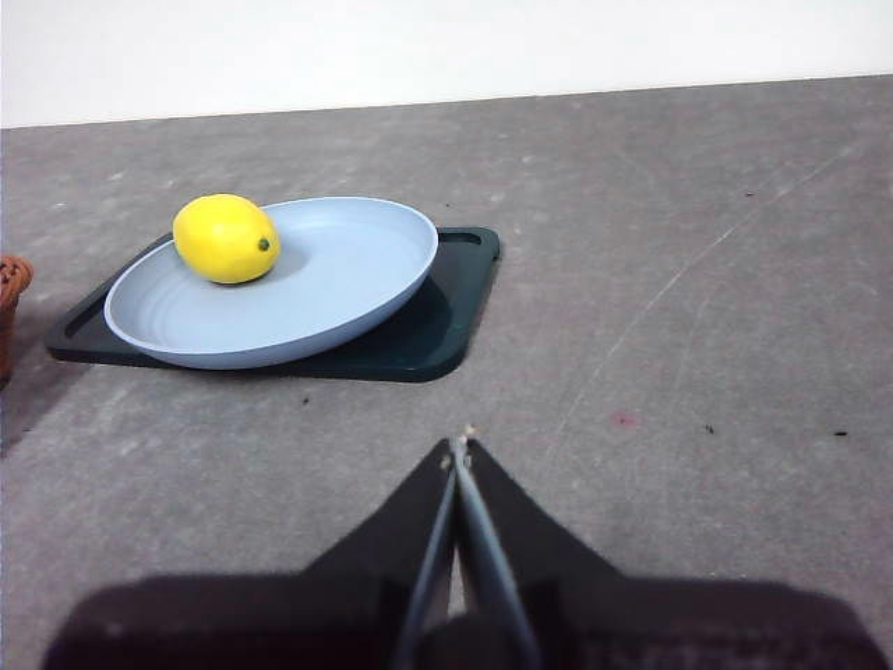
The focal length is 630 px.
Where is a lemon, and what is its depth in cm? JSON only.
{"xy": [225, 236], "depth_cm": 38.4}
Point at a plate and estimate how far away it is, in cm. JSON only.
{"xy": [357, 254], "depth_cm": 42.6}
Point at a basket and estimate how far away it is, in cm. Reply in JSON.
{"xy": [17, 272], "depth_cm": 34.7}
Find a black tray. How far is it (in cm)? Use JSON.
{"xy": [420, 342], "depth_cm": 34.5}
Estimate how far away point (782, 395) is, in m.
0.289
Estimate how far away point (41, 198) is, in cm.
61.9
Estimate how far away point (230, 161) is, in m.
0.648
